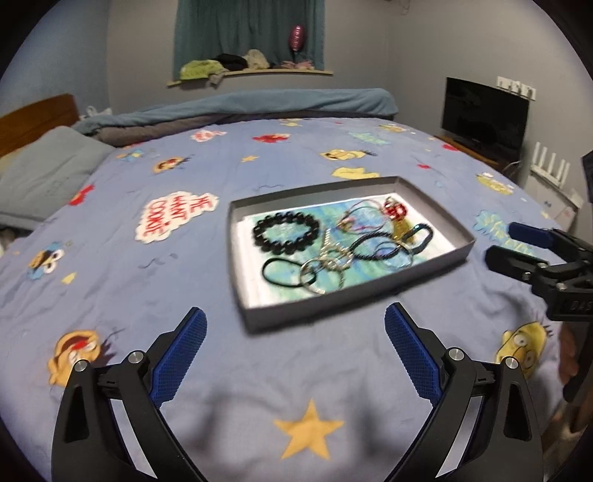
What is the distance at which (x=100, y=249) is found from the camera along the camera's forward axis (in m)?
0.276

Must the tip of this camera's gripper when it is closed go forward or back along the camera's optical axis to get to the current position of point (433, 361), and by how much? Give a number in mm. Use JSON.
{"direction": "back", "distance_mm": 67}

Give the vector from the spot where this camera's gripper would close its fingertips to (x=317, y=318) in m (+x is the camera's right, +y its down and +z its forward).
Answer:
(0.020, 0.034, 0.075)

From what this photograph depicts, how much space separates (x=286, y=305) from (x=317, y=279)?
0.067m

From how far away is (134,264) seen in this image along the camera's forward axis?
0.846 feet

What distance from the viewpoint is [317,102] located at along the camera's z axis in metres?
1.014

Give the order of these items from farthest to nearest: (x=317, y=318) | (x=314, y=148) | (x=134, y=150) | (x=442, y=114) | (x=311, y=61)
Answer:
(x=311, y=61), (x=442, y=114), (x=134, y=150), (x=314, y=148), (x=317, y=318)

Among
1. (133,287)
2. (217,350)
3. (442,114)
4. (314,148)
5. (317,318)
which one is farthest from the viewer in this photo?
(442,114)

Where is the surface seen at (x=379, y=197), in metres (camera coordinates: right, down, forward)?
(0.144, -0.082, 0.374)

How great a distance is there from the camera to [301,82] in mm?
1872

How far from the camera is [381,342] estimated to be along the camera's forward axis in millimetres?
180

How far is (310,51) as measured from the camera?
178.7 centimetres

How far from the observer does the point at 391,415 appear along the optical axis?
129mm

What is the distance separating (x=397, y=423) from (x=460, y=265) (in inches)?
8.46

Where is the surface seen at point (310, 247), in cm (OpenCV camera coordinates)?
(1.6, 0.3, 28.4)

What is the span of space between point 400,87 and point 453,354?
258.2 centimetres

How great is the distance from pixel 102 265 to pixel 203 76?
2.093 metres

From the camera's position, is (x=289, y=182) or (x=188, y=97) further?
(x=188, y=97)

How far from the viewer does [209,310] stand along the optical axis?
0.708 ft

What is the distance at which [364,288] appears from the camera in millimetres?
203

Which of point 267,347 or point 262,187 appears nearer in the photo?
point 267,347

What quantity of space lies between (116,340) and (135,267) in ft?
0.376

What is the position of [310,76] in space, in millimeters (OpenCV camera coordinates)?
(133, -1689, 1844)

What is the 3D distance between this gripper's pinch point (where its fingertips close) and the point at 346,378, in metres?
0.088

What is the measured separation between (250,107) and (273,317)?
43.06 inches

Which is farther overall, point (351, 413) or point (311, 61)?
point (311, 61)

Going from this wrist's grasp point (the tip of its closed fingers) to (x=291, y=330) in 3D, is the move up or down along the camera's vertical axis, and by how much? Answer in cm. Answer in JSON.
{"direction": "down", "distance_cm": 4.3}
